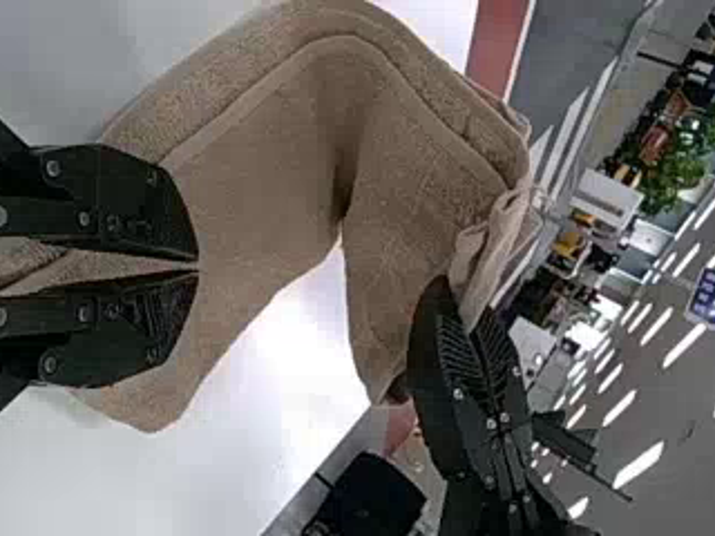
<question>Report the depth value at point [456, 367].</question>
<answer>22.7 cm</answer>
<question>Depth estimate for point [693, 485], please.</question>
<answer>450.1 cm</answer>
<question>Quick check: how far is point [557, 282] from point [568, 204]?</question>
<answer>220.4 cm</answer>
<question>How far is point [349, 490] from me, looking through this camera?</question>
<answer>462.5 cm</answer>
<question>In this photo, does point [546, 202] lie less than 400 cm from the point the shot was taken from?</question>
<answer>No</answer>
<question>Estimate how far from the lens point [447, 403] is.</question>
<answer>22.0 cm</answer>
